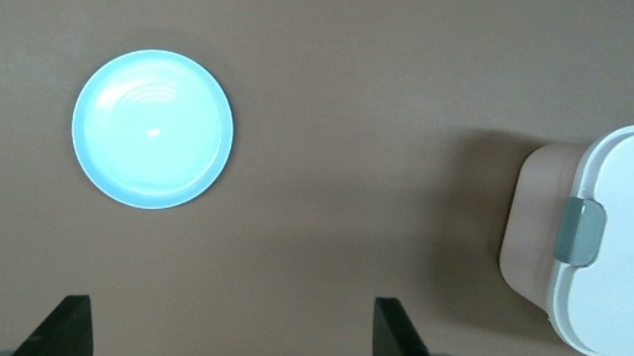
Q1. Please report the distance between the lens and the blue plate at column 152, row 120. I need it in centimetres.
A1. 56.7

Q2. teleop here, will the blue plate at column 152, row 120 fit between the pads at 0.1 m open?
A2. No.

